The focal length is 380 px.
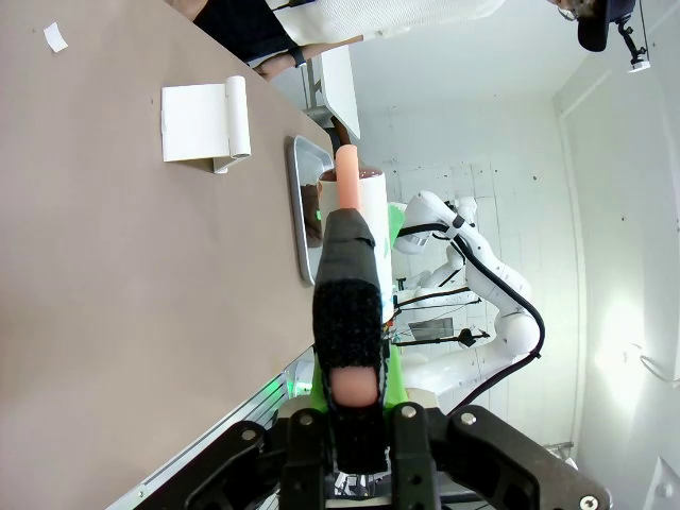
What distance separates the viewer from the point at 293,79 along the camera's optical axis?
2.36 metres

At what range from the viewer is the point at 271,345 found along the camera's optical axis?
2.255 feet

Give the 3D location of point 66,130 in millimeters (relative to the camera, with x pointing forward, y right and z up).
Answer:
(275, -265, 136)

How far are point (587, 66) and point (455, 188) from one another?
6.376 ft

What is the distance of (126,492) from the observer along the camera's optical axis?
30.5 centimetres

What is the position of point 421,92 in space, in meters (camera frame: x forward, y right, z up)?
(3.717, 0.783, 1.931)

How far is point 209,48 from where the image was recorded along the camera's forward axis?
526 mm

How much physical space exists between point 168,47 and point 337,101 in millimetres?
1150

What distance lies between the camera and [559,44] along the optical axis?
2.57m

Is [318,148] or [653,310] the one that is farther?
[653,310]

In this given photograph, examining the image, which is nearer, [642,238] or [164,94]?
[164,94]

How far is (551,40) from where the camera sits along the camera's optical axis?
2.54 m

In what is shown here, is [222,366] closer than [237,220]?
Yes

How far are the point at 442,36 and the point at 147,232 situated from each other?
10.454 feet

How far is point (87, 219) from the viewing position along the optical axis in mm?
308

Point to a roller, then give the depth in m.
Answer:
(351, 250), 0.101 m

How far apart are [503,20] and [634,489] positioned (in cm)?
399.1

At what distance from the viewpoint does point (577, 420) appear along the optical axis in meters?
3.72
